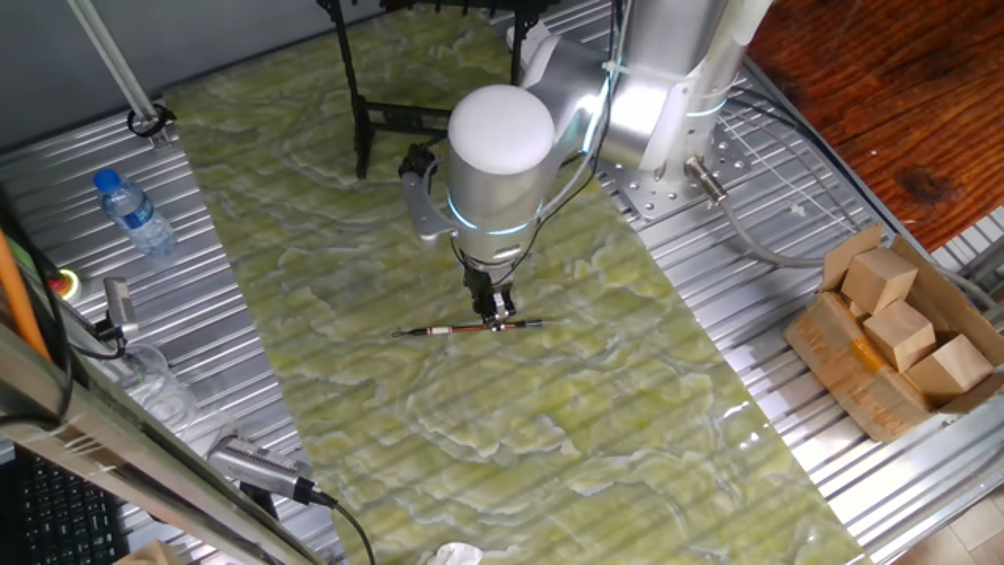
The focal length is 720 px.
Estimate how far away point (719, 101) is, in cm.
107.1
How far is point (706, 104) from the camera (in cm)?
106.2
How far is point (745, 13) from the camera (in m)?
0.90
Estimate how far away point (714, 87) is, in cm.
103.1
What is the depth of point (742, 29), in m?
0.93
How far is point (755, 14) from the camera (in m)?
0.90
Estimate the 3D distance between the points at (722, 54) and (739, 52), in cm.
3.0
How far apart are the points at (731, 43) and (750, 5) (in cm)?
7.6
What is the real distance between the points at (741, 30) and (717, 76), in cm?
8.8
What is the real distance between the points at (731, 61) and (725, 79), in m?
0.03
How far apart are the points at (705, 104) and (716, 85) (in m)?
0.04
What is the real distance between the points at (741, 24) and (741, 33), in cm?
2.3
